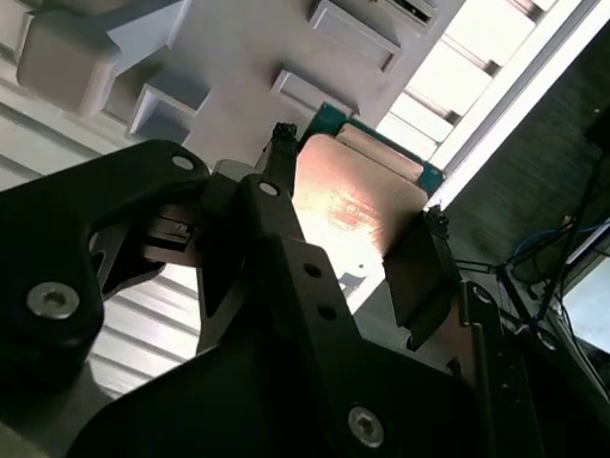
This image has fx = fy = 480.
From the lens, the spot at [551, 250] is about 130.7 cm away.
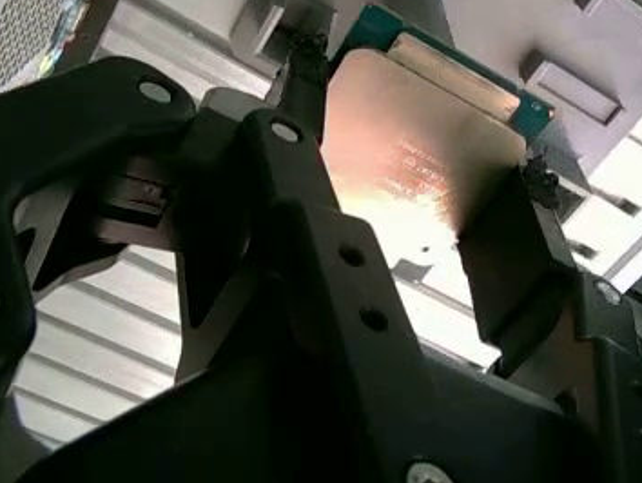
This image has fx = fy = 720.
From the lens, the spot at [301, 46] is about 13.9 cm away.
